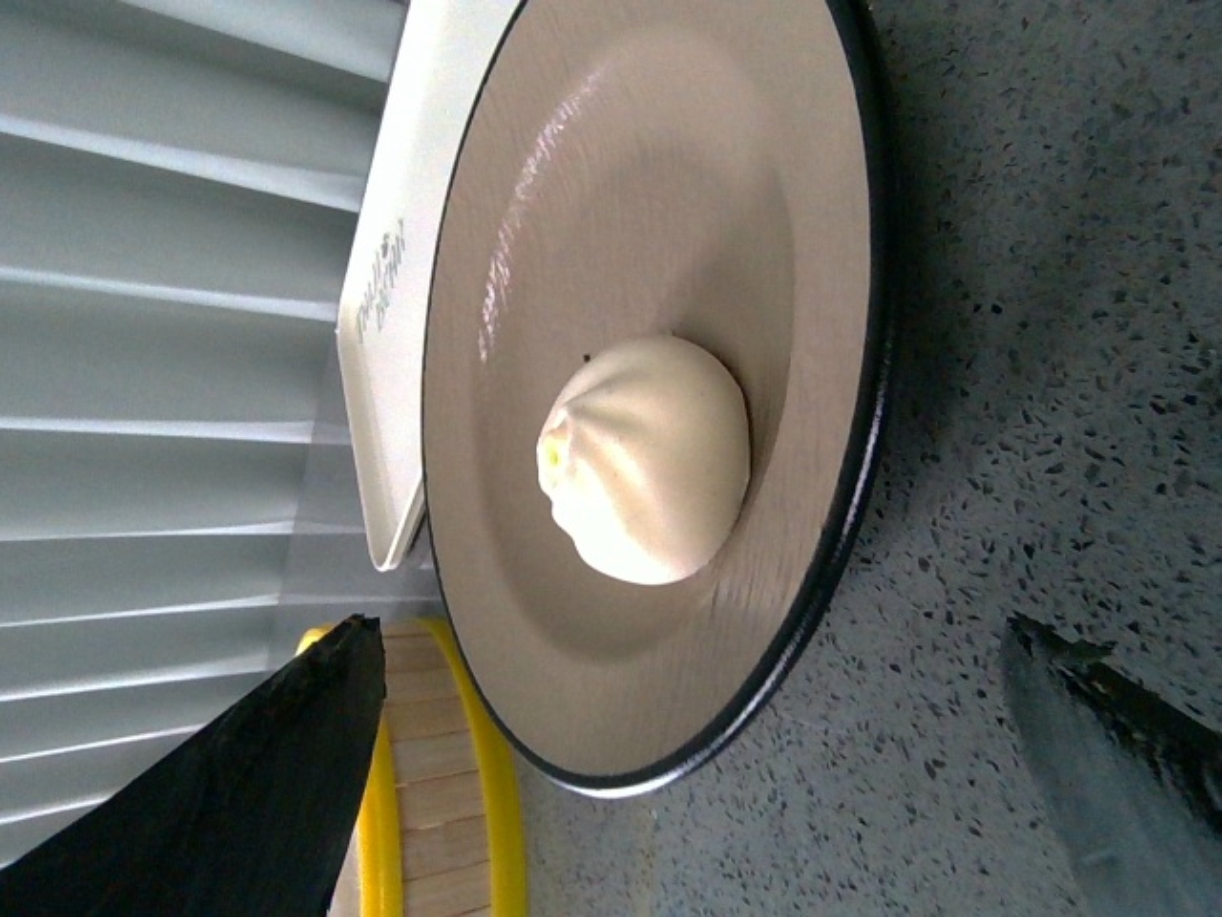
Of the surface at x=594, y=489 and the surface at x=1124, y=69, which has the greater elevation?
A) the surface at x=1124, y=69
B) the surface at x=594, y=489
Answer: B)
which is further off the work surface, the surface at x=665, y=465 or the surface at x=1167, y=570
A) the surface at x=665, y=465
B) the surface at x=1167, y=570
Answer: A)
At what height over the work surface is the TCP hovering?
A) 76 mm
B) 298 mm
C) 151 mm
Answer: A)
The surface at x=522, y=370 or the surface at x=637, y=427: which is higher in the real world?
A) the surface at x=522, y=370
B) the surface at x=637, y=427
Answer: B)
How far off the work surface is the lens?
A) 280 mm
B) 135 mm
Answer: B)
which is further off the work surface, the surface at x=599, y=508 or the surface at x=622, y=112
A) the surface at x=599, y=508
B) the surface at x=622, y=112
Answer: A)
